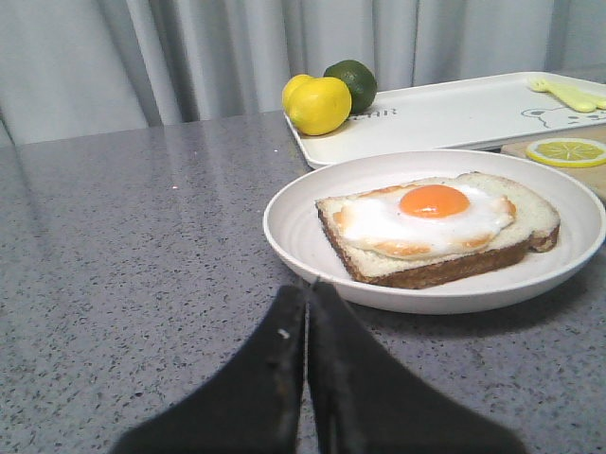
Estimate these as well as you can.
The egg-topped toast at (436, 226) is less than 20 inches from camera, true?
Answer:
yes
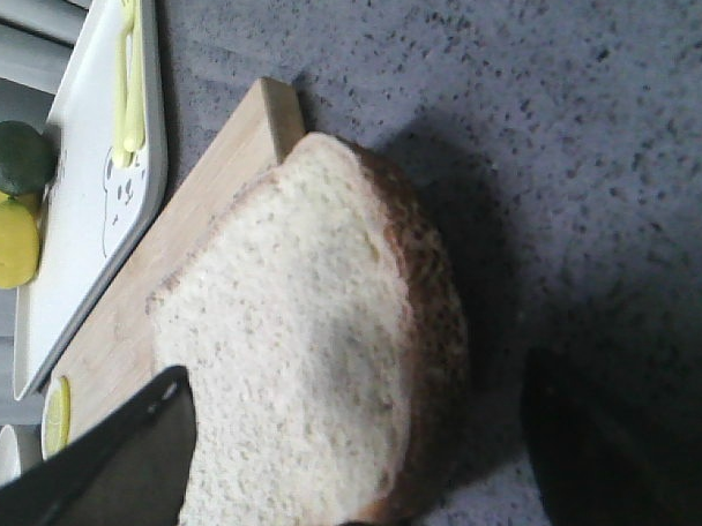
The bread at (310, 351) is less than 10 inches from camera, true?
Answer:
yes
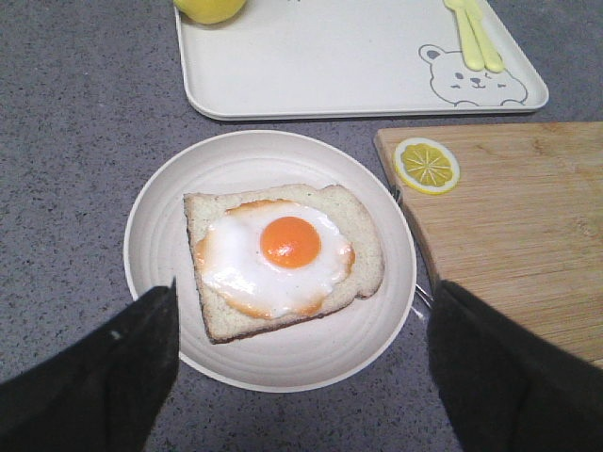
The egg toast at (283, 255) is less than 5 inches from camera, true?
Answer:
no
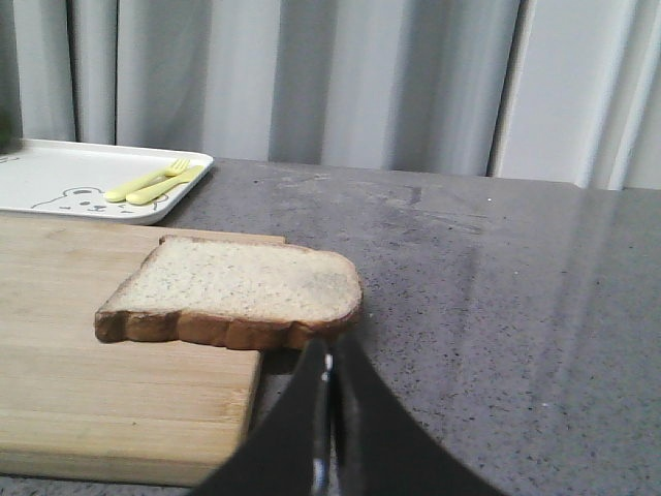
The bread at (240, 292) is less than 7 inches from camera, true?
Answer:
no
